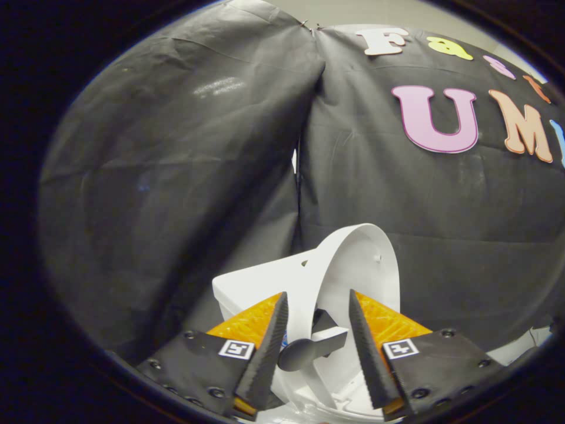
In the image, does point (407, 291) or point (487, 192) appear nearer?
point (487, 192)

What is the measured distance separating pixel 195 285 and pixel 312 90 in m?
0.787

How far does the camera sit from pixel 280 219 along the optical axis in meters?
0.611

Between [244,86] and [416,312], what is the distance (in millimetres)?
1009

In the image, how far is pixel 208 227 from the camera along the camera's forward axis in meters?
0.428

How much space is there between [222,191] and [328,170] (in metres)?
0.352

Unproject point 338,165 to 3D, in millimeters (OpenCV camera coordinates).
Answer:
(178, -178, 597)

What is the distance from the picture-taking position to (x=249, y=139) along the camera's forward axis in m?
0.469

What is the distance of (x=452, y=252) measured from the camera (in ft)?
1.355

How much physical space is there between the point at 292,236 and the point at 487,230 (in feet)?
2.167

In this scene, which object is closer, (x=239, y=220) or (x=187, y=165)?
(x=187, y=165)

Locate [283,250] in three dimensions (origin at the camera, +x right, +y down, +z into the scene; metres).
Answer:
(0.000, 0.136, 0.589)

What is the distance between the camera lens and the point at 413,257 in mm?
489

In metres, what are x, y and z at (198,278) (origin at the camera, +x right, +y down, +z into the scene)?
(-0.205, 0.170, 0.400)

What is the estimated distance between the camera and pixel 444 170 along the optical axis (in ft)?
1.375

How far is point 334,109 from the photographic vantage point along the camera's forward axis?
0.591m

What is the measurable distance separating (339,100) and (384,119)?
0.610 feet

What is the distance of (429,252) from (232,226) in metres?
0.589

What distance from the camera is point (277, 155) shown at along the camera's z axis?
56.6 centimetres

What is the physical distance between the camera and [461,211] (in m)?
0.395
